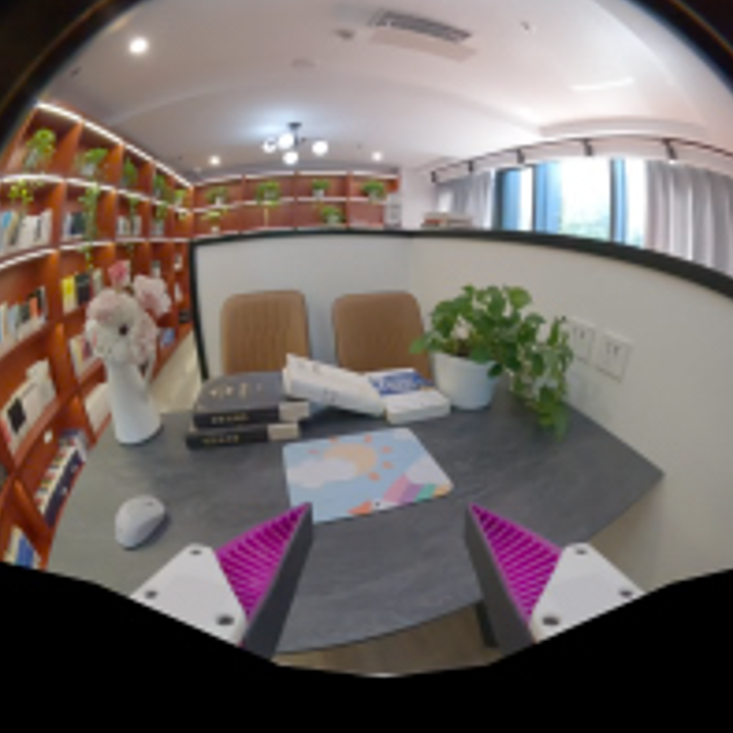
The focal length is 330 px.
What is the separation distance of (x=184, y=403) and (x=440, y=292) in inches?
84.82

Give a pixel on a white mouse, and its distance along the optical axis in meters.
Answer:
[139,519], 0.342 meters

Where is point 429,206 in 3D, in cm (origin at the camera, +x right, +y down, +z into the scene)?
(92.6, -244.2, 445.7)

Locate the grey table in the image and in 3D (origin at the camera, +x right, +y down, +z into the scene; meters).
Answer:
(526, 470), at (0.287, 0.186, 0.514)

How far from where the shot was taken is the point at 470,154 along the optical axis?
3122 millimetres

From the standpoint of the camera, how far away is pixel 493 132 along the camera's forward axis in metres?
2.28

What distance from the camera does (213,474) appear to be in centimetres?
50.5

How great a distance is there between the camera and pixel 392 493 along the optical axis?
1.565ft

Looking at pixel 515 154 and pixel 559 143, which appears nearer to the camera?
pixel 559 143

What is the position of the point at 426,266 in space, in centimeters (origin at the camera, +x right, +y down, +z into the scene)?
(28.1, -48.7, 150.0)

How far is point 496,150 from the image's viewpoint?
2.80 m

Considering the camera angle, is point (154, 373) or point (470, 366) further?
point (154, 373)

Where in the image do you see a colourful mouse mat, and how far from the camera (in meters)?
(366, 470), 0.529 meters

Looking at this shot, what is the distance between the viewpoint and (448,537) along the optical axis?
1.288ft

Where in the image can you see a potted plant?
[496,340]

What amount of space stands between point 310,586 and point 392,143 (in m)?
3.96

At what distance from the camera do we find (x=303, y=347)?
1.51m

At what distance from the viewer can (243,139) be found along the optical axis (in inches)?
104.79

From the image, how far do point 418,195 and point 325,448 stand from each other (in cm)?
473.5

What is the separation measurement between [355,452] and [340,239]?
4.087 feet

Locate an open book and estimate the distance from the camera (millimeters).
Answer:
(366,388), 727 millimeters

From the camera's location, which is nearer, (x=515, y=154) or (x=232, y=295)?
(x=232, y=295)
